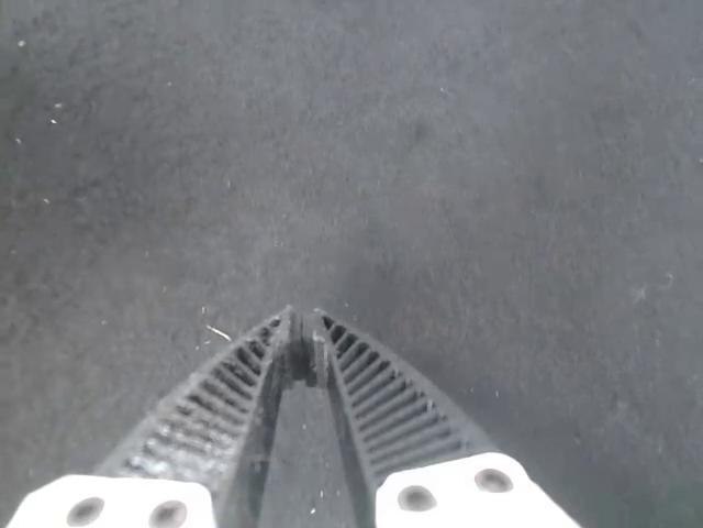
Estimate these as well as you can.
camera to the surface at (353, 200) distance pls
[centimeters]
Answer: It's 16.6 centimeters away.
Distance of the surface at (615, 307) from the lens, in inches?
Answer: It's about 6.2 inches away.
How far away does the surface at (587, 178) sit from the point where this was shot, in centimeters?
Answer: Looks like 16.6 centimeters.
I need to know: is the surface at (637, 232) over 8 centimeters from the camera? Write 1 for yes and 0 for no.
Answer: 1
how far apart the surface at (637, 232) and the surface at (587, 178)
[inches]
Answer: approx 0.9 inches
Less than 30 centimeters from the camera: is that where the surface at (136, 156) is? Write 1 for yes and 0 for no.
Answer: 1
